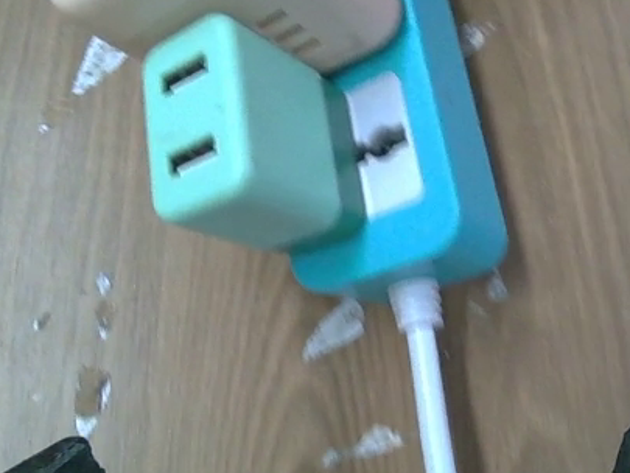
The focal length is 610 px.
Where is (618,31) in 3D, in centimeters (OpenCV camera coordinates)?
(11.4, -7.7, 22.3)

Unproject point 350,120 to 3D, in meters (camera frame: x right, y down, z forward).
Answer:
(0.009, -0.029, 0.153)

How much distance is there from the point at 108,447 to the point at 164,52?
10.4cm

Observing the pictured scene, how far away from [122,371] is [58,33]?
115 millimetres

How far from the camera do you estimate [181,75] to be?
127mm

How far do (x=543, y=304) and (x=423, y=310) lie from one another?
51 mm

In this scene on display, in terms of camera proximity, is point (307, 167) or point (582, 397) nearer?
point (307, 167)

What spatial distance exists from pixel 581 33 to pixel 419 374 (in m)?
0.148

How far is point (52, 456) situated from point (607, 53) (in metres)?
0.219

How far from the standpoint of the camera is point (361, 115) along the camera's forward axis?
5.99 inches

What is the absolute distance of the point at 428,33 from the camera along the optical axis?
6.09 inches

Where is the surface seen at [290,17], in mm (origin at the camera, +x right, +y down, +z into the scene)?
(-5, -46, 132)

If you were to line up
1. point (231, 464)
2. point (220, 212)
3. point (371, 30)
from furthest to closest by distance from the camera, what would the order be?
point (231, 464) > point (371, 30) > point (220, 212)

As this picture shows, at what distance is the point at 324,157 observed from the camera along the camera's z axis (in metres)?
0.136

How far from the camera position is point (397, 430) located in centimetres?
16.9

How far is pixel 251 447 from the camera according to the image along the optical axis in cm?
16.6

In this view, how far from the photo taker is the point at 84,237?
0.185 meters

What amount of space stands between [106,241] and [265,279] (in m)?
0.048

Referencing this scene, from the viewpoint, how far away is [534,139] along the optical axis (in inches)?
8.05

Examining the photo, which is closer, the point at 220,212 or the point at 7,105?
the point at 220,212

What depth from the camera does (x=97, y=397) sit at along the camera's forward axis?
169 mm

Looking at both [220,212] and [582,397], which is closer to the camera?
[220,212]

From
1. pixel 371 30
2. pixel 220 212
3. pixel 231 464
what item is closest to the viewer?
pixel 220 212
